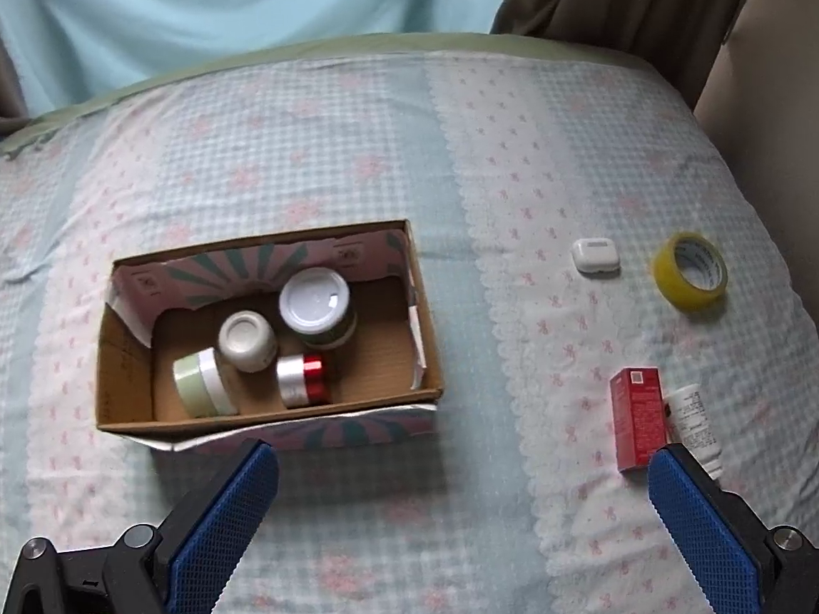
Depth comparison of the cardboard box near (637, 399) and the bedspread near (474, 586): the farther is the cardboard box.
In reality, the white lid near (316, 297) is 2.7 inches wide.
